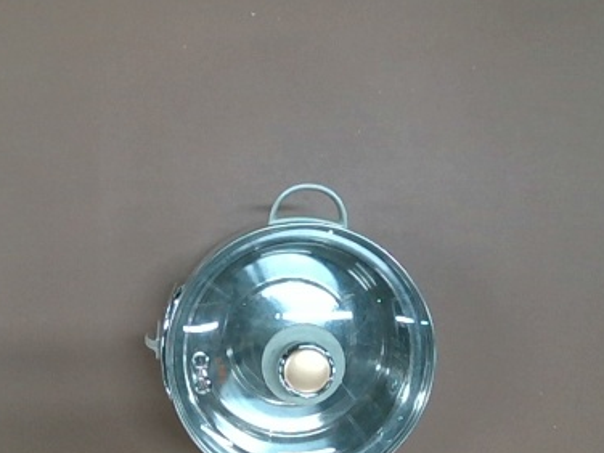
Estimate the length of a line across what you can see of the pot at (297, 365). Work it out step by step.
Physical size ≈ 24.3 cm
Edge pixels: (199, 445), (399, 266)
Apparent size = sqrt((399 - 199)^2 + (445 - 266)^2) = 268 px
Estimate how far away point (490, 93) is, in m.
0.68
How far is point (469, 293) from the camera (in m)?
0.69
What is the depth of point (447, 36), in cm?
67.3
